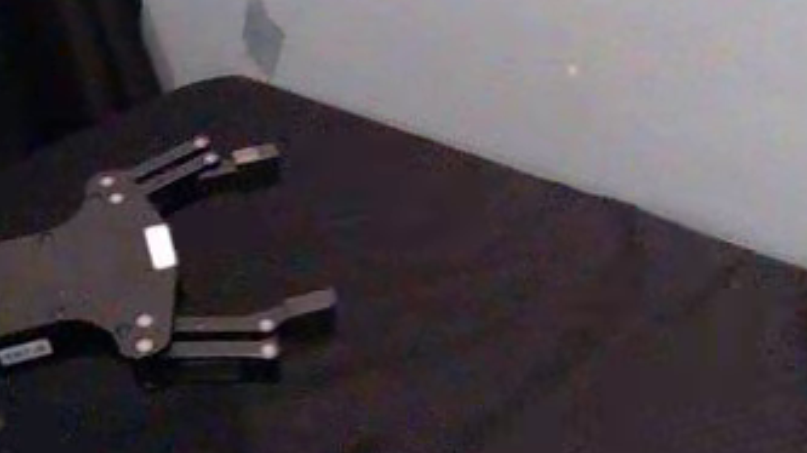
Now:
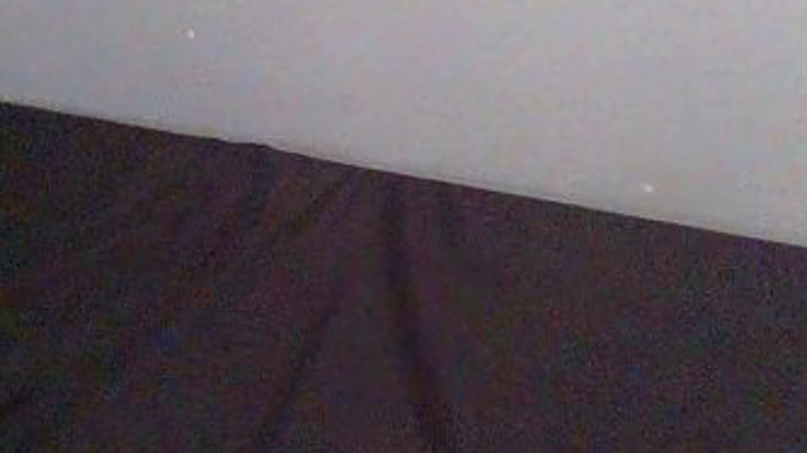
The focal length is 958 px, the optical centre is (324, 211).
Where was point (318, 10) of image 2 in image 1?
[757, 72]
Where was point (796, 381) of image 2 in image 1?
out of view
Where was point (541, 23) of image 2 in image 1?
out of view
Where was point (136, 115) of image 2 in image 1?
[474, 142]
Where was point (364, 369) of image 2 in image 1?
out of view
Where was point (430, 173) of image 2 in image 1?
out of view
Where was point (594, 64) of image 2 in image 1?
out of view
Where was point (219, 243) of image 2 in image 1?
[591, 311]
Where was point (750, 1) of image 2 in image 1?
out of view
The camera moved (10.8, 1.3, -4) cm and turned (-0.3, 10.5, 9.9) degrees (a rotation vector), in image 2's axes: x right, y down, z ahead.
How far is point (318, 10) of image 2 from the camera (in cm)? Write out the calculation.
In image 1: (757, 72)
Lens distortion: small
Corrected for the turn = (757, 72) rotated by (0.3, -10.5, -9.9) degrees = (533, 22)
Parallax in x = 533 - 318 = 215 px
Pixels from centre = 533 - 324 = 209 px
Depth = (focal length * move right - pixels from centre * move ahead) / parallax = (958 * 10.8 - 209 * (-4)) / 215 = (10346.4 - (-836)) / 215 = 11182.4 / 215 = 52.0 cm
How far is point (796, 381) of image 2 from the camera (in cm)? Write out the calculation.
In image 1: out of view, so can't triangulate
Depth ~ 34.8 cm
